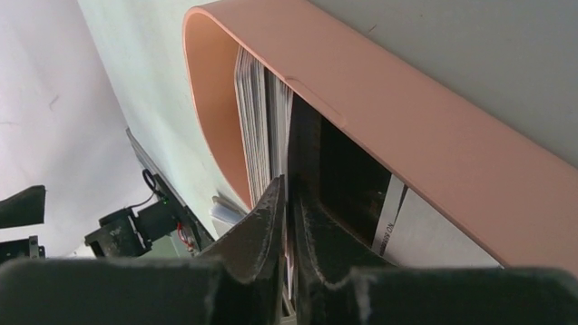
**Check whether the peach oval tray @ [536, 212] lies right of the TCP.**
yes

